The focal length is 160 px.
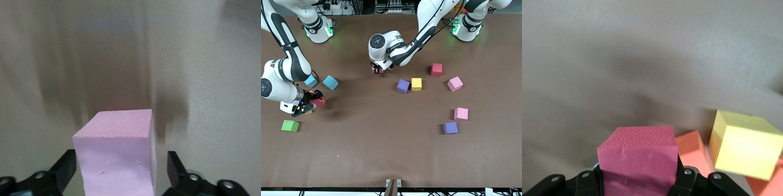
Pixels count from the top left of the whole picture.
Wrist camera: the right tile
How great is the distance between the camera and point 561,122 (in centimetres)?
29.3

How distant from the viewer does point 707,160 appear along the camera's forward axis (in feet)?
0.675

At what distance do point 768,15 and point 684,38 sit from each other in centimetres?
10.2

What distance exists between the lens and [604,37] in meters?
0.237

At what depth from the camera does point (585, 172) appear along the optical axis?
11.3 cm

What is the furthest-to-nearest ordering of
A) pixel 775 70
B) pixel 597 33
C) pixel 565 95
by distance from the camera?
1. pixel 565 95
2. pixel 597 33
3. pixel 775 70

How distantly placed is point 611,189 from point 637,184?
0.064 feet

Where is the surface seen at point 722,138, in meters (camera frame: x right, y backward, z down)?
(0.082, -0.185, 0.047)

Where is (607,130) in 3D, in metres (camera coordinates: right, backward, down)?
(-0.080, -0.277, 0.056)

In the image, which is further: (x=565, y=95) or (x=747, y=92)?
(x=565, y=95)

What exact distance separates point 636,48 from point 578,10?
10.6 cm

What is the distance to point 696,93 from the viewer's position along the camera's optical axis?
0.231 meters

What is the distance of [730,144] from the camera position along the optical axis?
182 millimetres

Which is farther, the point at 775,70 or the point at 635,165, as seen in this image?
the point at 775,70

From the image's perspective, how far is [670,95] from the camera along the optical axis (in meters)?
0.240

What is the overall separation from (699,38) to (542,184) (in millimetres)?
220

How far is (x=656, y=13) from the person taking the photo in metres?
0.214

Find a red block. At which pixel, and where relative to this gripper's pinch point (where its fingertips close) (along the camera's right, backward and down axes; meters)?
(638,161), offset (0.000, 0.053, -0.016)
